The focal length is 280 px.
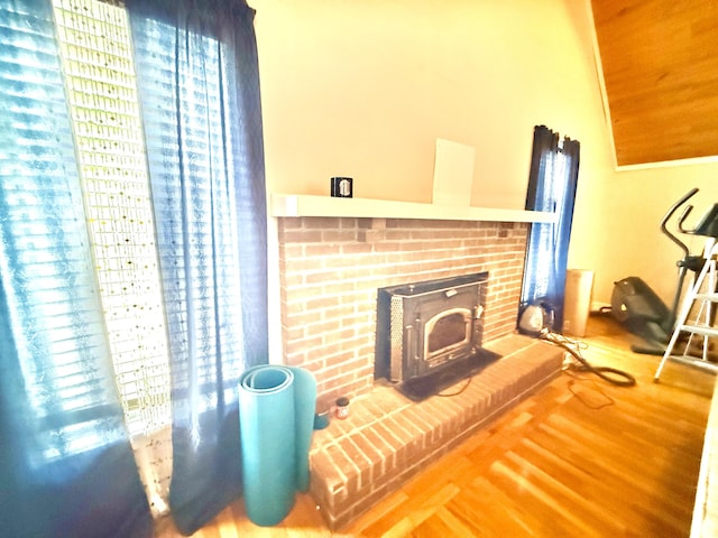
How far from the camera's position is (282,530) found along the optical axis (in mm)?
1082

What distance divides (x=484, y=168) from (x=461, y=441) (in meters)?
1.76

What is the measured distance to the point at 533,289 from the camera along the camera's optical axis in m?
2.64

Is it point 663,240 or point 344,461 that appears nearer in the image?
point 344,461

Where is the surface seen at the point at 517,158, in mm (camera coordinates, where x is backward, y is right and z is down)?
(-2209, 1262, -879)

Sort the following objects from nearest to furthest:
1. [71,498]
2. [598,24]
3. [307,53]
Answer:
[71,498] → [307,53] → [598,24]

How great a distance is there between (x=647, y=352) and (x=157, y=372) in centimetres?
366

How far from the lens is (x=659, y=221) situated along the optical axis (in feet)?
10.3

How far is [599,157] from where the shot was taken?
315 cm

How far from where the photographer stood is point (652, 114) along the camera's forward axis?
9.09 feet

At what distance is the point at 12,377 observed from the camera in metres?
0.79

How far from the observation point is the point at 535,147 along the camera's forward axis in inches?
90.0

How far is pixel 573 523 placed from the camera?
3.61 feet

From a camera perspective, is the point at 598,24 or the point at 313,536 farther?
the point at 598,24

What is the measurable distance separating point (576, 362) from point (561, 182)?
163 cm

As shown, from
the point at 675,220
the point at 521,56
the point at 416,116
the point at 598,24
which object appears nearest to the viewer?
the point at 416,116

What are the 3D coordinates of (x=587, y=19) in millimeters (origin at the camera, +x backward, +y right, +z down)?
(-2510, 2062, -2255)

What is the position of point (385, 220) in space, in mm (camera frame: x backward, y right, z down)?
(-1510, 143, -265)

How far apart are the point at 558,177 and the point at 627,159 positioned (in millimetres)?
1532

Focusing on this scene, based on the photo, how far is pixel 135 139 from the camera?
0.93 metres

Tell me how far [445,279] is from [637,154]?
10.5 feet

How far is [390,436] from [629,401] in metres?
1.74

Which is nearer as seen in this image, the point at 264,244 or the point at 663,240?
the point at 264,244
